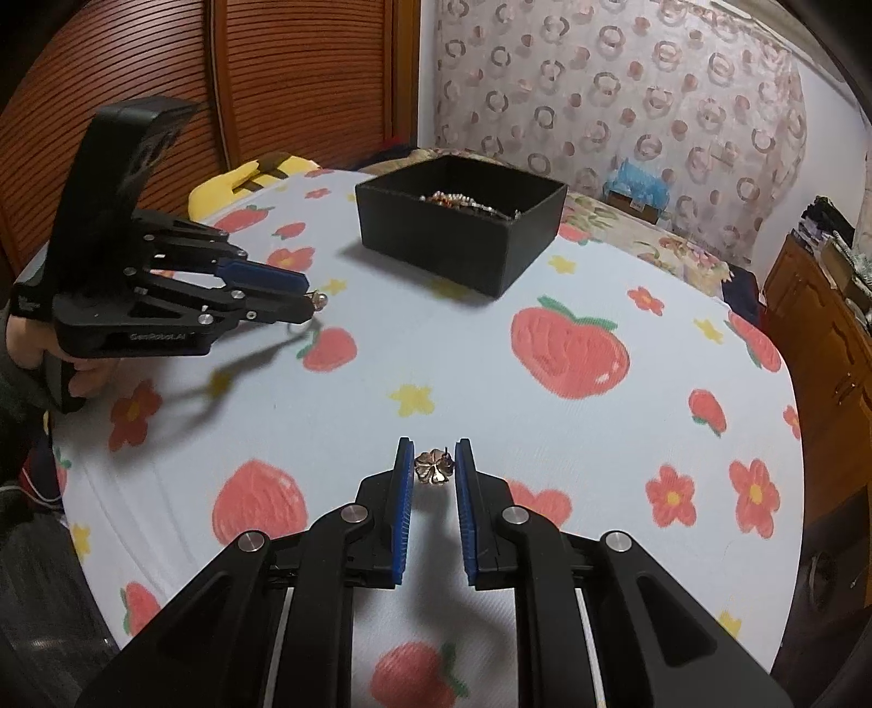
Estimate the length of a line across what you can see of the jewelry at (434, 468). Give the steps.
Physical size: about 1.4 cm
Opposite edges: (429, 451), (439, 485)
Apparent size = sqrt((439 - 429)^2 + (485 - 451)^2) = 35 px
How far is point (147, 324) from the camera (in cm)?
9.8
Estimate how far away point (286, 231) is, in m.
0.296
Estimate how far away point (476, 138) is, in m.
1.838
